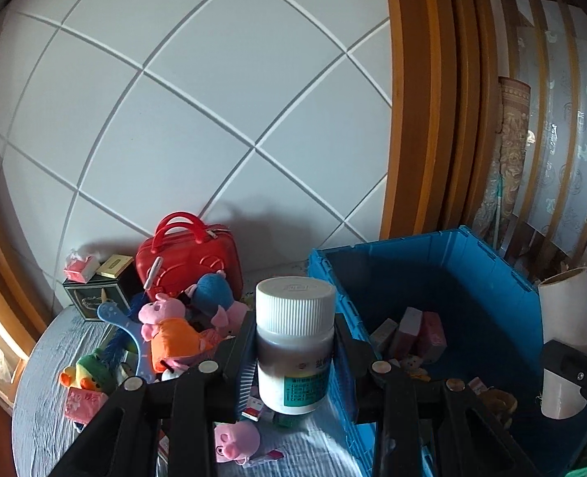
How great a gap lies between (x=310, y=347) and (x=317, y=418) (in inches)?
19.73

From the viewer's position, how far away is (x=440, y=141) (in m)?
0.69

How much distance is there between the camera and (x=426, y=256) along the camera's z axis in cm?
54.8

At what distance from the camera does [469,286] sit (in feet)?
1.67

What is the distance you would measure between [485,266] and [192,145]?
831 mm

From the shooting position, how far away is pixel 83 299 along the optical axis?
621 millimetres

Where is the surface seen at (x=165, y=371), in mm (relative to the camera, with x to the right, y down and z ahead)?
(-266, 270, 419)

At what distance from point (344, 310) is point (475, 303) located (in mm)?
396

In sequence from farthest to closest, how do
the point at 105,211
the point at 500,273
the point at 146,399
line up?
the point at 105,211 → the point at 500,273 → the point at 146,399

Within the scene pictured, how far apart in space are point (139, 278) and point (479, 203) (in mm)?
1374

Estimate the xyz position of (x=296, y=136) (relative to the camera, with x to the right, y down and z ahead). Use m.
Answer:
(0.010, -0.314, 0.735)

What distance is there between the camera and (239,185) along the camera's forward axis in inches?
29.98

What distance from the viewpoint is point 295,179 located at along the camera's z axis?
80.4 cm

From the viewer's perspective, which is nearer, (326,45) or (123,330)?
(123,330)

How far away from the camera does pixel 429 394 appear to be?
0.206 feet

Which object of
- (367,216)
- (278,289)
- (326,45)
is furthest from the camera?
(367,216)

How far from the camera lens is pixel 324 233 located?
937 millimetres

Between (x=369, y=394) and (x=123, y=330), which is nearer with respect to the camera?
(x=369, y=394)

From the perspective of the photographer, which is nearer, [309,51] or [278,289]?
[278,289]

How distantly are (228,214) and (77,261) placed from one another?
0.54 meters

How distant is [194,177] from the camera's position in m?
0.71

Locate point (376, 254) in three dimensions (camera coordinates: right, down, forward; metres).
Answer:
(0.175, 0.031, 0.511)

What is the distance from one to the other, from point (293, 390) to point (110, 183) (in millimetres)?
816
